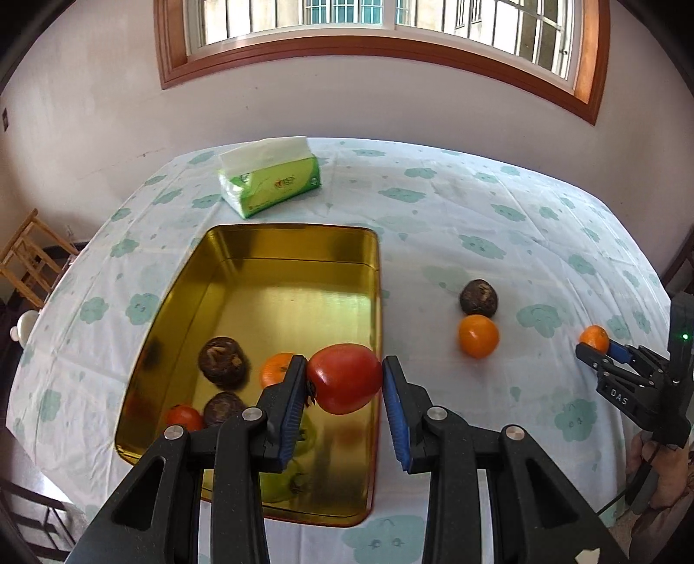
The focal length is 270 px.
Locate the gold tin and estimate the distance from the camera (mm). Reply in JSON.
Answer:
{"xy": [278, 278], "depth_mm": 270}

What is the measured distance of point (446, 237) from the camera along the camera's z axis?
320 millimetres

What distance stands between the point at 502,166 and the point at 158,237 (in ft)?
2.40

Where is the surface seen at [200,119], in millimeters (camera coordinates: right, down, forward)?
(-505, -609, 682)

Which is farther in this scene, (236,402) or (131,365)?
(131,365)

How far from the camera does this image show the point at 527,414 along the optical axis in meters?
0.18

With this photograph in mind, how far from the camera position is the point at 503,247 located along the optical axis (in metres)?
0.32

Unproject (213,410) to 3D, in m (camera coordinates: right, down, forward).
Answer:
(-0.094, 0.083, 0.162)

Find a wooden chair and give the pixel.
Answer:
(31, 256)

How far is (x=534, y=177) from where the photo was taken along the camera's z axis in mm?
505

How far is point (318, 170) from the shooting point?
0.37m

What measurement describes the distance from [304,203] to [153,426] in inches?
13.01

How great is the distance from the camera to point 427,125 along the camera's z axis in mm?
675

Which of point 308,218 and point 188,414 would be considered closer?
point 188,414

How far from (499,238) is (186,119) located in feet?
3.33

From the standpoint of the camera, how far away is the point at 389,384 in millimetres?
101

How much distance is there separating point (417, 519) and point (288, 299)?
8.72 inches

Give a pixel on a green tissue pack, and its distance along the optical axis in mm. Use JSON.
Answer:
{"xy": [271, 176], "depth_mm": 327}

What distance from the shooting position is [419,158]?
48.7 cm

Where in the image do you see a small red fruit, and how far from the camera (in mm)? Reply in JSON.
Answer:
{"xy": [184, 417], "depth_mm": 152}

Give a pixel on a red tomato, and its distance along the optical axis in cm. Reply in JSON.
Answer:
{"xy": [346, 378], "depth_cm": 10.4}

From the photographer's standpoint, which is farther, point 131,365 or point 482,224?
point 482,224
